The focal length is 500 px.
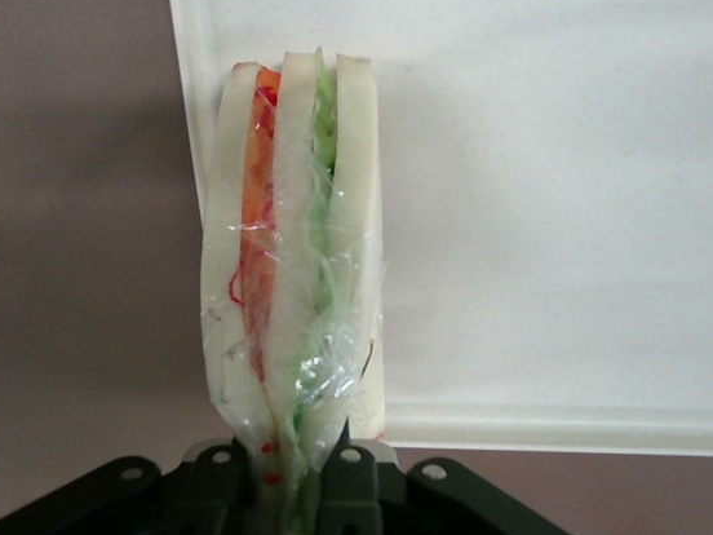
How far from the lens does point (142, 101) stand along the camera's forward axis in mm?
192

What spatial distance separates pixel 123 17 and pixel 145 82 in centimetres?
2.3

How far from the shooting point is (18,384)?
26.0cm

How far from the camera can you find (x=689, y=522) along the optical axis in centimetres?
28.8

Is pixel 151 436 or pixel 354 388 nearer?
pixel 354 388

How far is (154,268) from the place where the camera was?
0.740 ft

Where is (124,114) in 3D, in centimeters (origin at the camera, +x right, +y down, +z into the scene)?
(-9.3, -6.1, 19.5)

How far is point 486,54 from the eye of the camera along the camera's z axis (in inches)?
7.11

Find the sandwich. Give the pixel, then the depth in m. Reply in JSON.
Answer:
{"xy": [289, 277], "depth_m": 0.125}

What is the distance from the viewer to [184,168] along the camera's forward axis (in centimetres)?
20.4

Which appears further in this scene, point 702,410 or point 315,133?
point 702,410

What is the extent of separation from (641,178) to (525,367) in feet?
0.322

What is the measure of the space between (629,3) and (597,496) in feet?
0.807

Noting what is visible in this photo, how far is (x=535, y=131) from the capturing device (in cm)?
19.3

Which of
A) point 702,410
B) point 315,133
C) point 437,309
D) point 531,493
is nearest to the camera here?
point 315,133

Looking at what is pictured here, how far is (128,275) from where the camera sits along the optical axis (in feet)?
0.747

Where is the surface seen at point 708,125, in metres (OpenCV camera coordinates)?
(0.132, -0.053, 0.191)

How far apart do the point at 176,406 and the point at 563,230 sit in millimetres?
208
